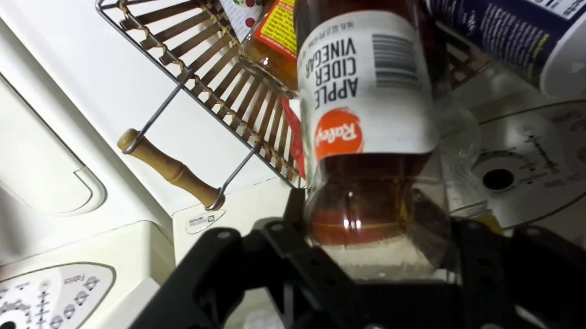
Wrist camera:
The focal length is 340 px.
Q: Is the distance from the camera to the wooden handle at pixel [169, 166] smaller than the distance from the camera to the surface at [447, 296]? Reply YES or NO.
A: NO.
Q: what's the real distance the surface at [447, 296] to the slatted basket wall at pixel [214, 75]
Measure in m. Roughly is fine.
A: The distance is about 0.29 metres.
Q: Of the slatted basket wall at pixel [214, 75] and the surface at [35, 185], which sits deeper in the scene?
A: The surface at [35, 185], I'd say.
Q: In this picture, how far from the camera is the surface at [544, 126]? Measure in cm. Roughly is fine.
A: Maybe 43 centimetres.
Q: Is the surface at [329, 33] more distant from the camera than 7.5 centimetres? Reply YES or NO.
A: YES.
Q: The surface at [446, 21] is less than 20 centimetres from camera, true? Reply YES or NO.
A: NO.
